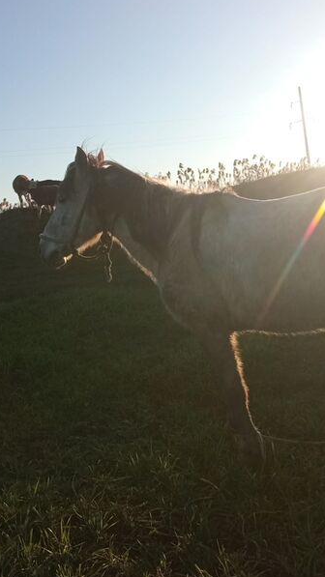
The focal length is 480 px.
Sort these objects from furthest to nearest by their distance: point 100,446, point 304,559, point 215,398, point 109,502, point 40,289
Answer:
point 40,289 → point 215,398 → point 100,446 → point 109,502 → point 304,559

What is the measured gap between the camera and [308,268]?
3.29m

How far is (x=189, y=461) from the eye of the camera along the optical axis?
3848 millimetres

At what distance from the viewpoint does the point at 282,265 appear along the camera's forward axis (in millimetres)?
3372

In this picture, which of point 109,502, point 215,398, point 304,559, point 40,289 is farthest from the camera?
point 40,289

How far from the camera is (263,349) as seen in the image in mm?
6575

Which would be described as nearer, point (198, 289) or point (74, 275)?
point (198, 289)

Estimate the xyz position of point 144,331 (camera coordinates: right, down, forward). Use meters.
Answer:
(-0.31, 0.75, 8.24)

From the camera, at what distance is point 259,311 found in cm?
358

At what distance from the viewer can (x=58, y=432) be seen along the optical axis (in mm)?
4916

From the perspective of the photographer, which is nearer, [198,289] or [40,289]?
[198,289]

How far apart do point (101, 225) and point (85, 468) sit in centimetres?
211

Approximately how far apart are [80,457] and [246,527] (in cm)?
177

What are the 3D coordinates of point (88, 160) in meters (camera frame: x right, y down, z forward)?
(-0.64, -1.11, 4.18)

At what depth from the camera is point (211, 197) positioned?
12.7ft

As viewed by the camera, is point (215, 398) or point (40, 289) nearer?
point (215, 398)

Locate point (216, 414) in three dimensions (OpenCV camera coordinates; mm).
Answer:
(546, 1278, 4880)

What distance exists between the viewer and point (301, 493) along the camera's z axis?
3386 millimetres

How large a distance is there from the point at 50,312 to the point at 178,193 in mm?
6672

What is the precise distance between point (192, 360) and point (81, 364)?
1.60m

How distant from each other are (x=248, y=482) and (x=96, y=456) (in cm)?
148

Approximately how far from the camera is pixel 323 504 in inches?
125

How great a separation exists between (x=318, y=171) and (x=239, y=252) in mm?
10341
